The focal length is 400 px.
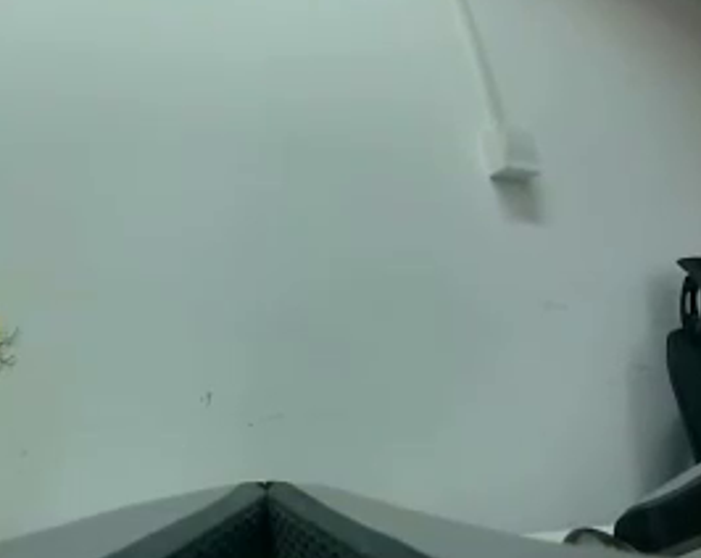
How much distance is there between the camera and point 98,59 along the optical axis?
48.9 cm

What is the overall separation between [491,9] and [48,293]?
1.013 metres

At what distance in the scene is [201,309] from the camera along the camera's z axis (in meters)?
0.478

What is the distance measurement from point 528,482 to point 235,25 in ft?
2.912

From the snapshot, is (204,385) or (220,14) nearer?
(204,385)

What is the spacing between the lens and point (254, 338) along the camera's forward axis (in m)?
0.494

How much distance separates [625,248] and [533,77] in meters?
0.398

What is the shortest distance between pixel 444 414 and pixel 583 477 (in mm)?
336

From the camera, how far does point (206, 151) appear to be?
0.519m

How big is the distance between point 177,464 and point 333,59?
65.8 centimetres

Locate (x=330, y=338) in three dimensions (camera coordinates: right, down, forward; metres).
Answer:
(-0.025, 0.079, 0.529)

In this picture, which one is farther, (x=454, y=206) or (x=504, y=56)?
(x=504, y=56)

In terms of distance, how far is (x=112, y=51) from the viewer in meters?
0.498

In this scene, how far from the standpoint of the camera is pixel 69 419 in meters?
0.393

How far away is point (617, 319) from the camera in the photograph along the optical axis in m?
0.733

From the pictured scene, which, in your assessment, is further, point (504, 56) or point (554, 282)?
point (504, 56)

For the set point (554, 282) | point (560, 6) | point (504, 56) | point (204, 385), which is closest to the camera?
point (204, 385)

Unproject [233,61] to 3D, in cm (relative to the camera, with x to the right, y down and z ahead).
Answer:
(-17.2, -34.4, 56.1)

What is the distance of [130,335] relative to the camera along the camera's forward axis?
0.440 m

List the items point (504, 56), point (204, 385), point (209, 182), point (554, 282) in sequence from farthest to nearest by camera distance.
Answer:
1. point (504, 56)
2. point (554, 282)
3. point (209, 182)
4. point (204, 385)

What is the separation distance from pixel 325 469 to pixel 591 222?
2.212 ft

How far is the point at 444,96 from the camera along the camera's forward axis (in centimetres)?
68.4

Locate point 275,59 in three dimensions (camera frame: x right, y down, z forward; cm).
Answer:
(-10.9, -35.5, 58.6)
